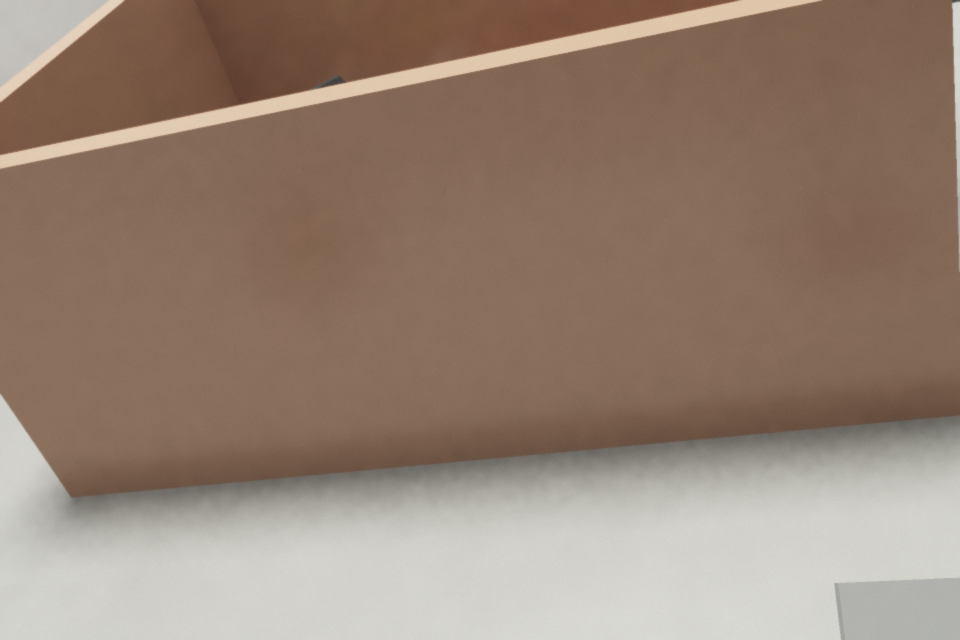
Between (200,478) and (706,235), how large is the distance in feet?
0.856

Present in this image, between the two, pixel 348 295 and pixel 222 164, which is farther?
pixel 348 295

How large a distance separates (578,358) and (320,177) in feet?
0.394

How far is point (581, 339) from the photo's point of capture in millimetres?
402

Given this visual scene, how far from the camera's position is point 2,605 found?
0.457 metres

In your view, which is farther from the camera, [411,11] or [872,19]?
[411,11]

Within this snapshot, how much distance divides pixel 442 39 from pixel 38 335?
312mm

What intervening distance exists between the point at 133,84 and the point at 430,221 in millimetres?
280

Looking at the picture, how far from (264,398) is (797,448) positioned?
0.219m

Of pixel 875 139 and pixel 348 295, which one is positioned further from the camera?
pixel 348 295

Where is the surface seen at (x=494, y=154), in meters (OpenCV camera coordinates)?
(0.005, -0.057, 0.360)

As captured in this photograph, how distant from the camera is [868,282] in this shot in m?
0.367

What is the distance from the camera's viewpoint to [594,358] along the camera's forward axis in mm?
406

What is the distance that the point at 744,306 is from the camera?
38.1 cm

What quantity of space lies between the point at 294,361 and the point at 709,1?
335 mm

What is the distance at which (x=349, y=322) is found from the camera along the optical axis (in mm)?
415

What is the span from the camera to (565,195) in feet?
1.199

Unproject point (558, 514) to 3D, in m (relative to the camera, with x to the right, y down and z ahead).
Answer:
(0.031, 0.076, 0.410)

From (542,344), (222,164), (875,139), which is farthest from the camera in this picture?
(542,344)

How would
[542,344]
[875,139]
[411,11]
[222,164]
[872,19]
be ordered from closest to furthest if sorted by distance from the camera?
[872,19], [875,139], [222,164], [542,344], [411,11]

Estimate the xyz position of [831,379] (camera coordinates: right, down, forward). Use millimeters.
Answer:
(132, 22, 394)

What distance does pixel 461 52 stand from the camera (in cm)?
64.5

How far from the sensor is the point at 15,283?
0.431 meters
